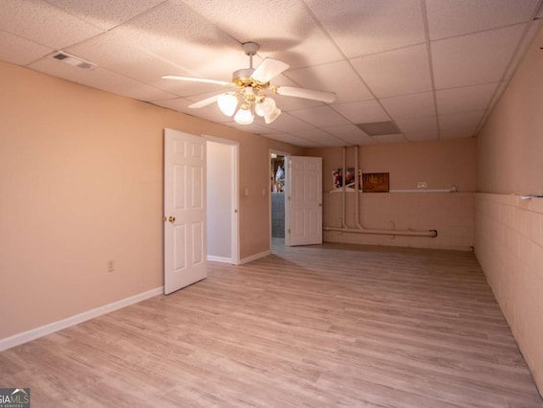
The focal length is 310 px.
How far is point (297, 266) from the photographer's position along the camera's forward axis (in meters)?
5.10

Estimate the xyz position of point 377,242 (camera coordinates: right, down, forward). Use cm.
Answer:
(241, 88, 700)

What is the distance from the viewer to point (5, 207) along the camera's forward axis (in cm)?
253

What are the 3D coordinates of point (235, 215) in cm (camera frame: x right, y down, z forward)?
(-61, 20, 524)

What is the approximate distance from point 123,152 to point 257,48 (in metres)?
2.02

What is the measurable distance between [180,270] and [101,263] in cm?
101

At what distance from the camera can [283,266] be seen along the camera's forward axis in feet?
16.8

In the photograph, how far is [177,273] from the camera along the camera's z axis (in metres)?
3.99

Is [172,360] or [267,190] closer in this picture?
[172,360]

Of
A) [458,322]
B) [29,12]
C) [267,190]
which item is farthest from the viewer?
[267,190]

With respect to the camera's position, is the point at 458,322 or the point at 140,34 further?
the point at 458,322

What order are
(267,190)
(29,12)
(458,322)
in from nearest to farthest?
(29,12) → (458,322) → (267,190)

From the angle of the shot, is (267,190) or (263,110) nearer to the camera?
(263,110)

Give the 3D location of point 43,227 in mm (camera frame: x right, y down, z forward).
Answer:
(-2021, 207, 2767)

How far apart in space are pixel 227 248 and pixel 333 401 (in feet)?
12.5

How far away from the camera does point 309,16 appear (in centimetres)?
188

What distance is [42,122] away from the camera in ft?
9.03

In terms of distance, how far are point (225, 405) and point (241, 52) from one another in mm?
2393

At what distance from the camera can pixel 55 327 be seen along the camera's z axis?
2.84 meters

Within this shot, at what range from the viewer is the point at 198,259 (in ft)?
14.3

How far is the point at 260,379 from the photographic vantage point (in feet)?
6.75

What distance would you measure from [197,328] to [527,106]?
10.9 ft

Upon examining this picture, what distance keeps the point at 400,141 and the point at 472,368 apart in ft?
16.9
